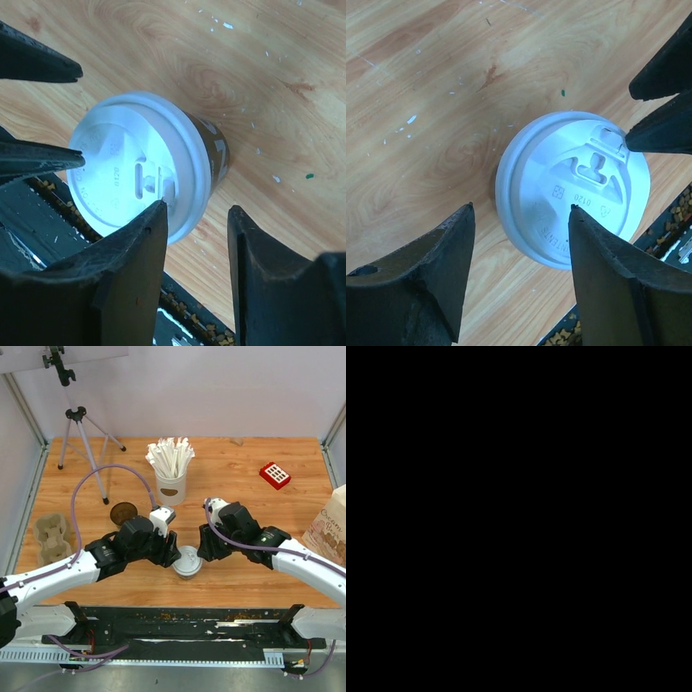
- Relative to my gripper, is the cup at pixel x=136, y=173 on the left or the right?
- left
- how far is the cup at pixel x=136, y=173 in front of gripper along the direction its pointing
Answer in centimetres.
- 2.0cm
